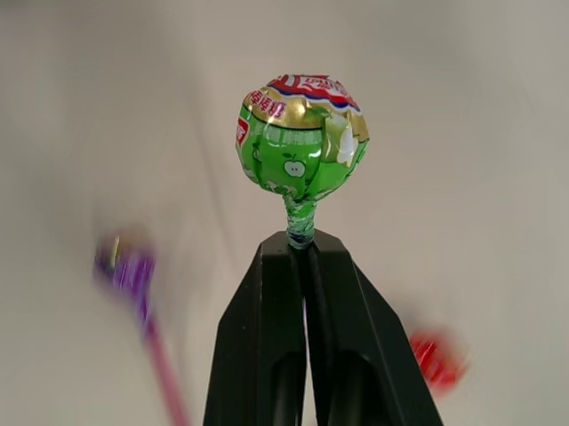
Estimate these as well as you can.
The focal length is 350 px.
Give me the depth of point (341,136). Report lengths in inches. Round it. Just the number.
3
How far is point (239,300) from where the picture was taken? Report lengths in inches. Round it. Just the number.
3
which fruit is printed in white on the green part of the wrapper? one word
apple
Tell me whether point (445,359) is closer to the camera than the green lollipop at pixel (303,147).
Nope
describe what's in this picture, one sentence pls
A black gripper holds a green-wrapped lollipop in front of a pale surface, with a blurry purple item on a pink stick at left and a blurry red object at lower right.
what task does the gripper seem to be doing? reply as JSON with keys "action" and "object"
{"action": "holding", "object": "wrapped lollipop"}
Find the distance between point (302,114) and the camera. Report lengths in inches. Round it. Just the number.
3
